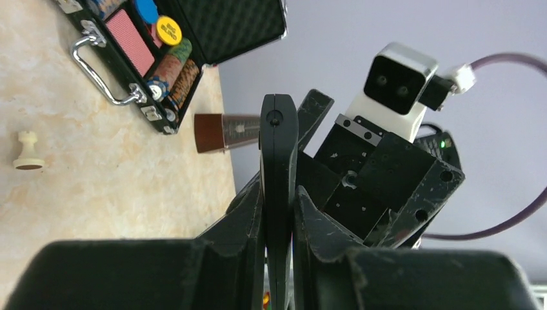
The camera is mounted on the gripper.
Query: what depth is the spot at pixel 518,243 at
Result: about 0.747m
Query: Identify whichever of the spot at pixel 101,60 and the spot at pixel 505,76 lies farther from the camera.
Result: the spot at pixel 505,76
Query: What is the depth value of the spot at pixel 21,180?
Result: about 0.288m
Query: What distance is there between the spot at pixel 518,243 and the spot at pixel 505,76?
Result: about 0.448m
